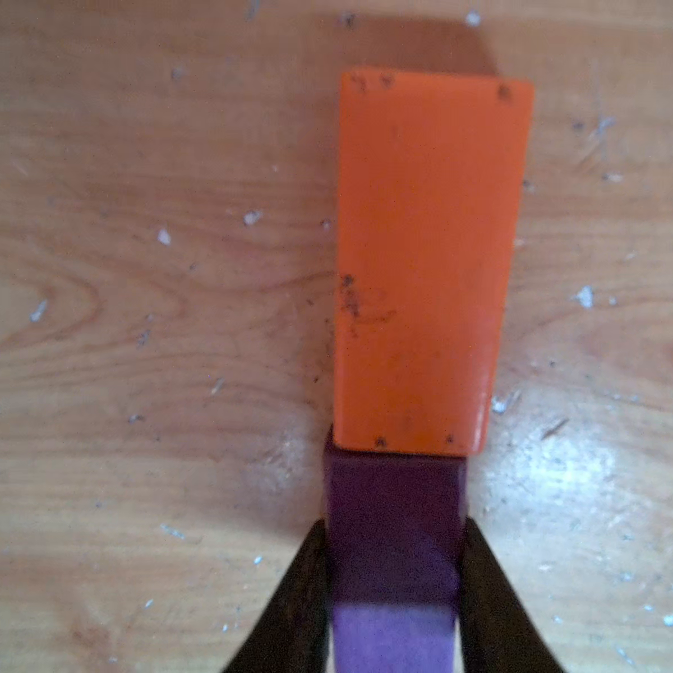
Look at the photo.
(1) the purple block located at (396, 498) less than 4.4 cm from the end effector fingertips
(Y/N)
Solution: Y
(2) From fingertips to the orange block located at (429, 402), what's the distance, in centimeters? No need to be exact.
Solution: I'd put it at 5 cm.
